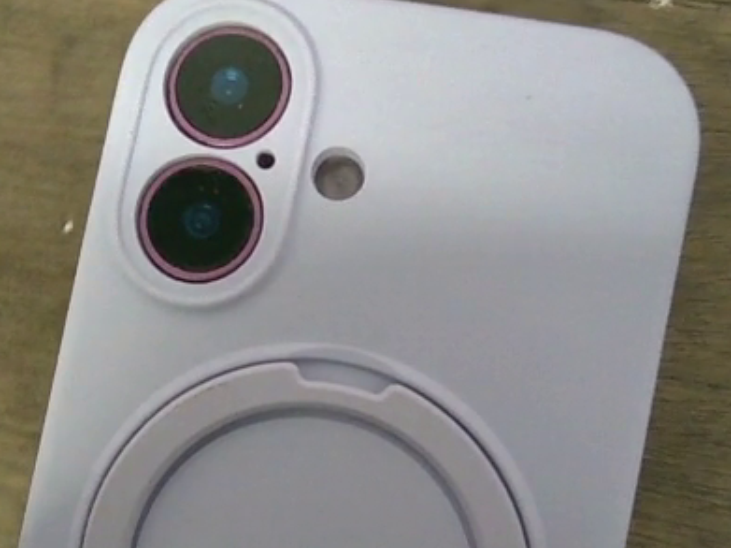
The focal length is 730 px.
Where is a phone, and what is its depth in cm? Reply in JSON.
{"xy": [337, 477], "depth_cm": 9.0}
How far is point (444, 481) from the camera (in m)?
0.089
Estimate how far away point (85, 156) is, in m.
0.110
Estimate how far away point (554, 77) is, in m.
0.091
